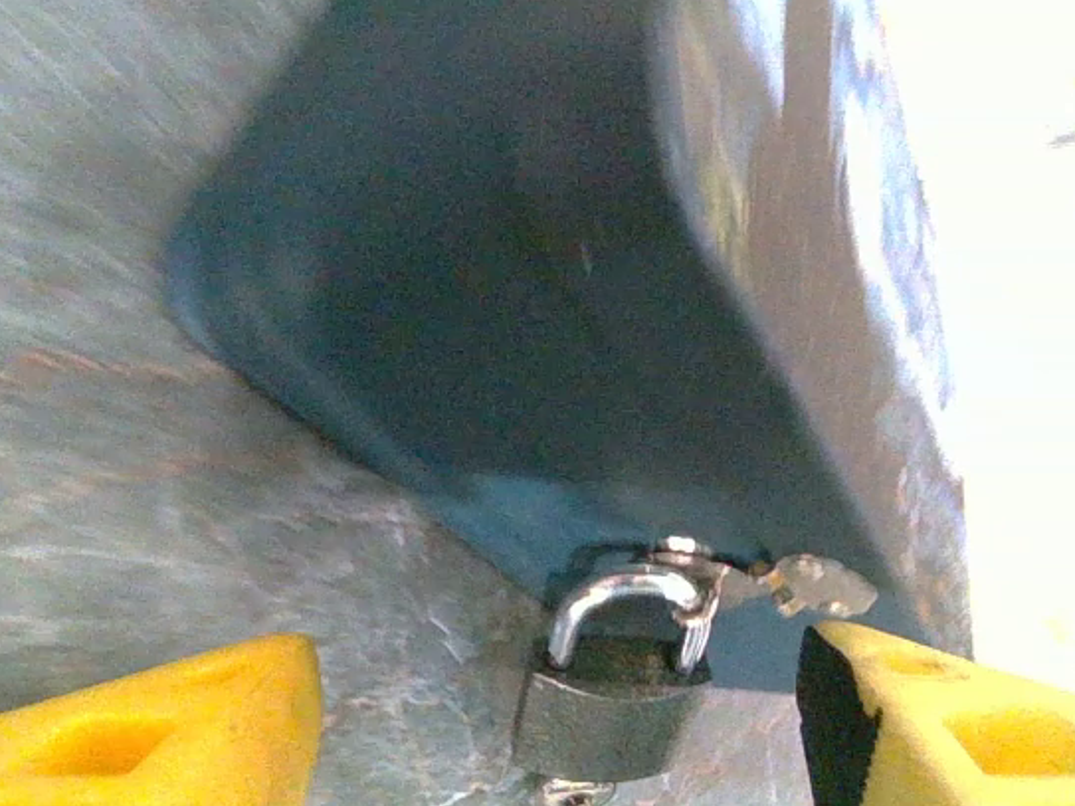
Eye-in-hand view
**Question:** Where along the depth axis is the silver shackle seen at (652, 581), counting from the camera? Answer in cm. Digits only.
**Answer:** 12.3

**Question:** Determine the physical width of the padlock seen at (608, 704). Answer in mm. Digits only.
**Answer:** 32

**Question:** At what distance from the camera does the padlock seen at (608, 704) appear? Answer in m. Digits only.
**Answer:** 0.134

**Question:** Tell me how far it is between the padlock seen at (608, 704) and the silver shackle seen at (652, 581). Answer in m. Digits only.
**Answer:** 0.027

